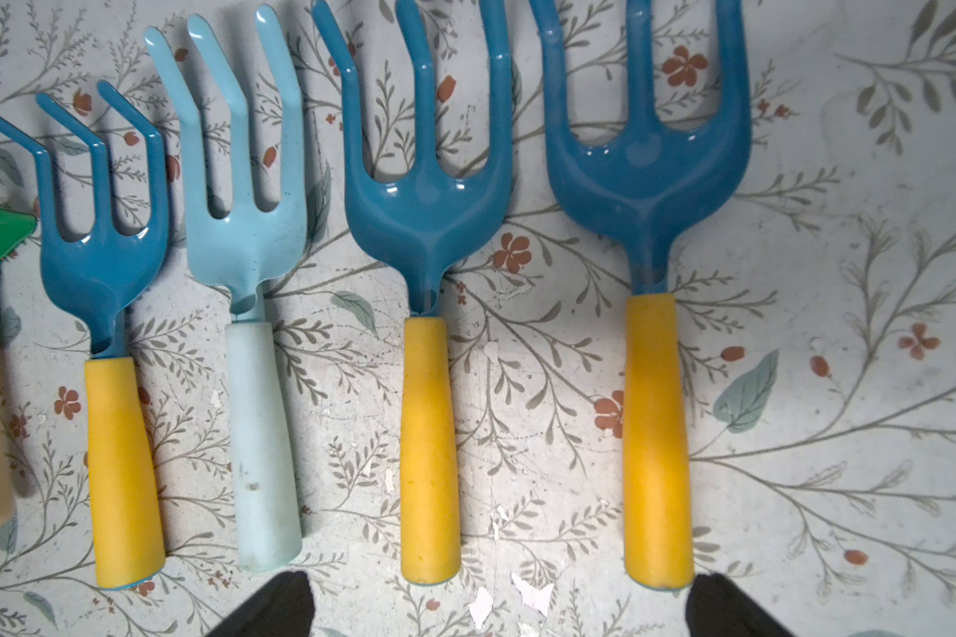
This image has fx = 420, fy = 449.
How far should the end effector advance along its axis to be level with the hand fork seen at [642, 186]?
A. 10.5 cm
B. 22.2 cm
C. 7.3 cm
D. 15.3 cm
Answer: A
Which way is the hand fork seen at [642, 186] from the fingertips, left or right, and how far?
A. 5.0 cm right
B. 5.0 cm left
Answer: A
camera view, up or down, to get the fingers pointed at the hand fork seen at [642, 186]
A. down
B. up
Answer: B
